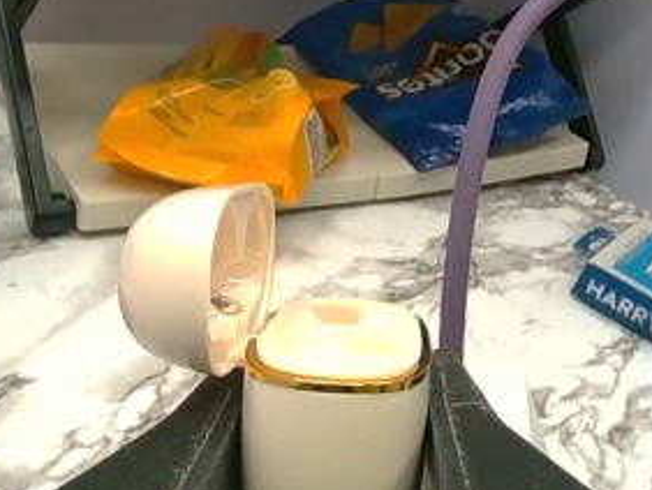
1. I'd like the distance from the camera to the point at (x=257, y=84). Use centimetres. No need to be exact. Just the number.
61
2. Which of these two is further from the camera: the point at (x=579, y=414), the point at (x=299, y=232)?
point at (x=299, y=232)
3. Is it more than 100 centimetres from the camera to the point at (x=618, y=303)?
No.
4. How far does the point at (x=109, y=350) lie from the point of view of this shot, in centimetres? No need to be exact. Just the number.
51
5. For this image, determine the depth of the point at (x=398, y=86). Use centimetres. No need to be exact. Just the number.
79
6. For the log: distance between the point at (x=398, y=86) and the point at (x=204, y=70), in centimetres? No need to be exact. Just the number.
22
